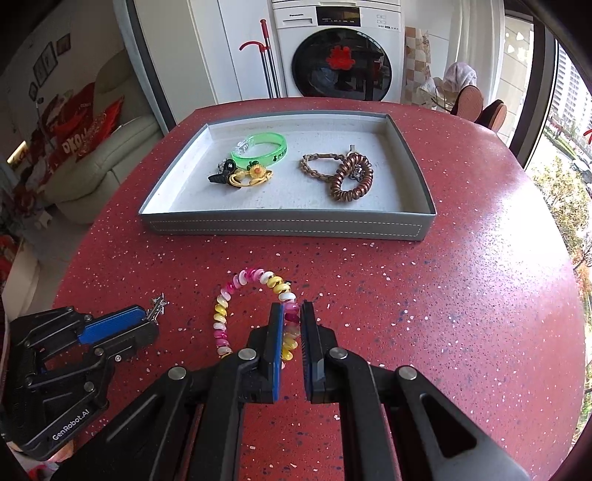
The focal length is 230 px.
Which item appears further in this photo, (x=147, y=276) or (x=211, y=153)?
(x=211, y=153)

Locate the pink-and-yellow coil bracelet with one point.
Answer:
(252, 296)

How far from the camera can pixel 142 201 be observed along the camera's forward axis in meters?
0.28

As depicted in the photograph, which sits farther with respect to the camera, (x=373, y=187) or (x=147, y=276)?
(x=373, y=187)

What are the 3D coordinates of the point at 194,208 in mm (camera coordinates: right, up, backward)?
(-109, 51, -243)

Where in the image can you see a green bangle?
(265,146)

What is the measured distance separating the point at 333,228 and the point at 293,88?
113.7 centimetres

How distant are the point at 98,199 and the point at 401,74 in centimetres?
161.7

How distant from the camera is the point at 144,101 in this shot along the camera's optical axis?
85.9cm

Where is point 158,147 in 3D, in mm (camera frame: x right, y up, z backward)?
(-278, 223, -385)

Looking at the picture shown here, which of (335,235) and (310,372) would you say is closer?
(310,372)

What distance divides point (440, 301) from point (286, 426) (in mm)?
150

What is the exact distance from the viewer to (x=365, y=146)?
27.0 cm

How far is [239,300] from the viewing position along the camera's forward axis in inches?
6.94

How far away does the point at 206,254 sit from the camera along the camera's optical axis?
0.678 feet

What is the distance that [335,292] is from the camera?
0.561 feet

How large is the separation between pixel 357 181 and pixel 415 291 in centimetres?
13.1

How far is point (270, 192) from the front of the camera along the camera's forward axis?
0.775ft

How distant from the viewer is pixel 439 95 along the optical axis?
0.60 meters

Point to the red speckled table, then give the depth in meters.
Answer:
(463, 315), 0.142 meters
